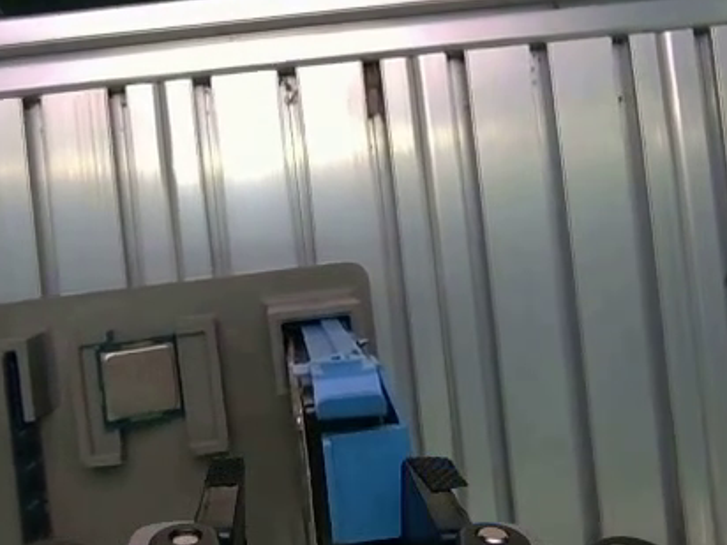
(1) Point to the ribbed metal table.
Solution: column 569, row 231
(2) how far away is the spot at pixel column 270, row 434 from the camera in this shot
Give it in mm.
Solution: 318 millimetres
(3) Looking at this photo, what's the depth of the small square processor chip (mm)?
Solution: 302 millimetres
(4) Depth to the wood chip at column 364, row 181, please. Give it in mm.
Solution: no wood chip in this image
